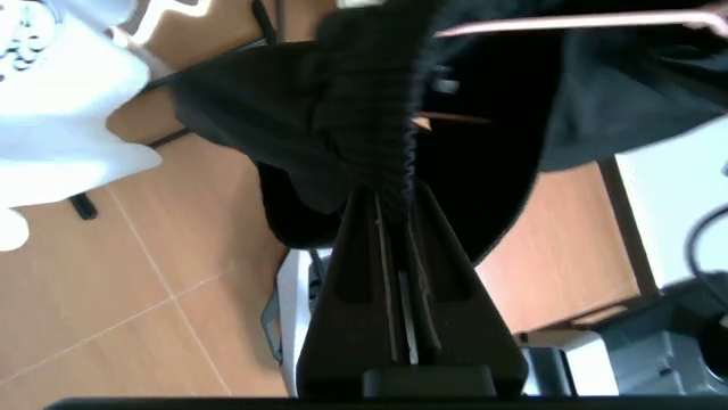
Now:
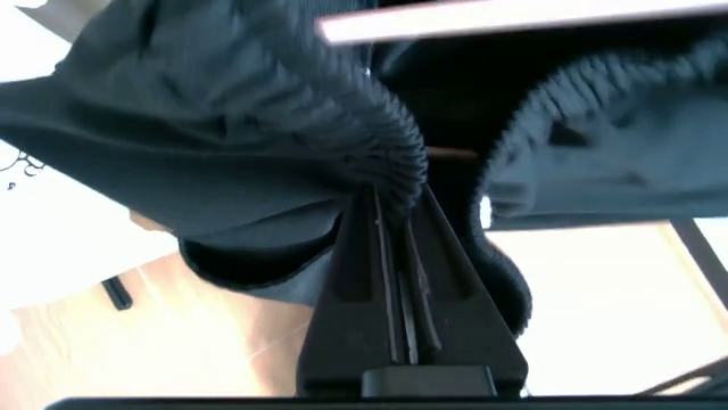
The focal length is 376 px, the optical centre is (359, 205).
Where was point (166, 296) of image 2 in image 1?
[133, 211]
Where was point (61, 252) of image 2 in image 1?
[55, 157]
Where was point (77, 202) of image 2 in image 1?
[61, 105]
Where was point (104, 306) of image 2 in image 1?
[67, 214]
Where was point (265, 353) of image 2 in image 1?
[233, 272]
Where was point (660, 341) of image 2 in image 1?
[578, 287]
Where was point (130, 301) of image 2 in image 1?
[95, 211]
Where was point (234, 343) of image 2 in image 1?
[203, 261]
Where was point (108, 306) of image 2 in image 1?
[72, 215]
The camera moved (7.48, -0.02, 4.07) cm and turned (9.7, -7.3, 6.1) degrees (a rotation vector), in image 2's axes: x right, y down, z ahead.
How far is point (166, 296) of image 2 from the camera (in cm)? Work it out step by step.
Match in image 1: (133, 211)
Lens distortion: small
Corrected for the turn = (133, 211) rotated by (-9.7, 7.3, -6.1) degrees = (195, 294)
Disparity in x = 195 - 166 = 29 px
Pixels from centre = 195 - 359 = -164 px
Depth = (focal length × move right - pixels from centre × move ahead) / disparity = (376 × 7.48 - (-164) × 4.07) / 29 = (2812.48 - (-667.48)) / 29 = 3479.96 / 29 = 120.0 cm
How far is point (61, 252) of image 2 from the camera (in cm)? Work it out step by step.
Match in image 1: (55, 157)
Lens distortion: small
Corrected for the turn = (55, 157) rotated by (-9.7, 7.3, -6.1) degrees = (127, 250)
Disparity in x = 127 - 61 = 66 px
Pixels from centre = 127 - 359 = -232 px
Depth = (focal length × move right - pixels from centre × move ahead) / disparity = (376 × 7.48 - (-232) × 4.07) / 66 = (2812.48 - (-944.24)) / 66 = 3756.72 / 66 = 56.9 cm
